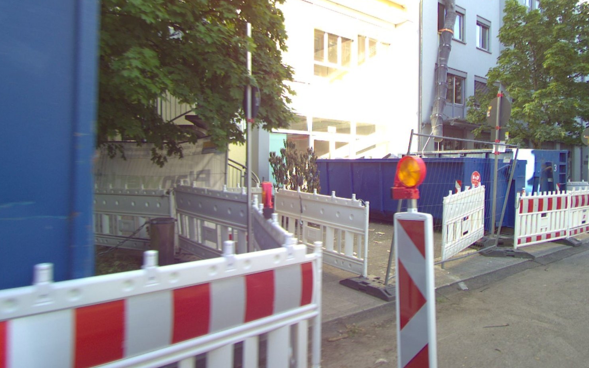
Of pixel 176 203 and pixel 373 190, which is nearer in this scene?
pixel 176 203

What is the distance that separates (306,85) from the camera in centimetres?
1443

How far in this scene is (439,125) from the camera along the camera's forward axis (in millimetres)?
16295

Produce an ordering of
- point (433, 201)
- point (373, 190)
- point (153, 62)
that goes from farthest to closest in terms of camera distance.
point (373, 190) → point (433, 201) → point (153, 62)

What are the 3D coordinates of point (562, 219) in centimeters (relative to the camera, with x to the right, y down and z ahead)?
(557, 70, 821)

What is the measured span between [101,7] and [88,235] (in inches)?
253

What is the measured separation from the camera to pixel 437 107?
16.7m

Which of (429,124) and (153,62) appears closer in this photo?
(153,62)

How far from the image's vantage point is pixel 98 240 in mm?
7051

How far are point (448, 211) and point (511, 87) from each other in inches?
418

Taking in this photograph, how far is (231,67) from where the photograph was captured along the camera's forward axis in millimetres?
4317

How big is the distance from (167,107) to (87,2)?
9.34 metres

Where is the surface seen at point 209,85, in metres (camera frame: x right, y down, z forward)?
(-1.18, -1.32, 5.46)

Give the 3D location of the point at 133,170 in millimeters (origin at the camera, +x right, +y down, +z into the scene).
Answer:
(-2847, -229, 7028)

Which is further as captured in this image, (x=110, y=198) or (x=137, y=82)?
(x=110, y=198)

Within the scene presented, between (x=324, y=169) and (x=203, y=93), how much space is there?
27.7ft

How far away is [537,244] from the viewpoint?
7.97 m

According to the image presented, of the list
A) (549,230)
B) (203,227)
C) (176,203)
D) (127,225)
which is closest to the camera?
(203,227)

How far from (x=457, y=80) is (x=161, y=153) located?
20686mm

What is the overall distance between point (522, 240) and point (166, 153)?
6.55 metres

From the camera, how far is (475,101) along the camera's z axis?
1967cm

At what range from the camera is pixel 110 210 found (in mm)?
6872

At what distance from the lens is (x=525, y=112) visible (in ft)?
44.3
